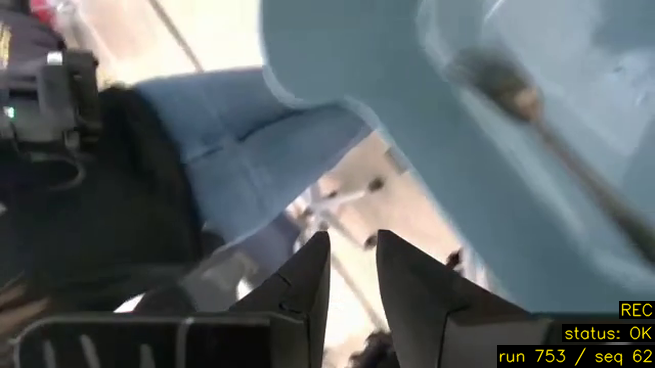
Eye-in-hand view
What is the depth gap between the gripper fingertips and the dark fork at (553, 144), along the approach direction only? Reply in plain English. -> Estimated 9.5 cm.
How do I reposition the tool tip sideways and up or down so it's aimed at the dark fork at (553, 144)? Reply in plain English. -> Move 12.4 cm to the right and 1.0 cm up to align with the dark fork at (553, 144).
